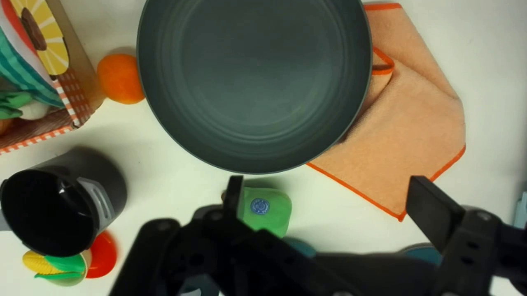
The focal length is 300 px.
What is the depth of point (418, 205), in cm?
14.8
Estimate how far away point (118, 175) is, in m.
0.395
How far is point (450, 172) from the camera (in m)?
0.391
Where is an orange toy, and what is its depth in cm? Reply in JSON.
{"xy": [117, 73], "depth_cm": 32.6}
